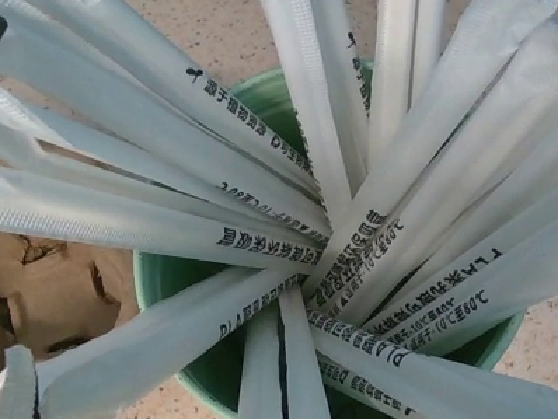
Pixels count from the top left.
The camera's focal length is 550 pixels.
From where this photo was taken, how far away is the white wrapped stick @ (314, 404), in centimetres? 10.8 centimetres
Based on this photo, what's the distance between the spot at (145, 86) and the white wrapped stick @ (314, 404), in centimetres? 8.0 centimetres
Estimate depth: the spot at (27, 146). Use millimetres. 105 millimetres
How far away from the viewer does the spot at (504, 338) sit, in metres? 0.128 metres
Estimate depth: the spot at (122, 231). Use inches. 5.1 inches
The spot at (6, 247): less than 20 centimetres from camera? No
